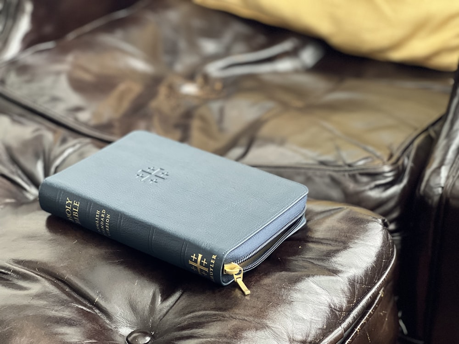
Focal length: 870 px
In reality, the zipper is 1 cm wide.
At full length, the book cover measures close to 22 cm.
